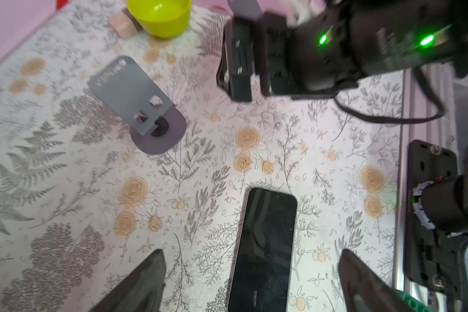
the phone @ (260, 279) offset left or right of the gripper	right: 11 millimeters
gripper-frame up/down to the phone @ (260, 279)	down: 166 millimeters
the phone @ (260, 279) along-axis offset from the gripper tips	92 millimeters
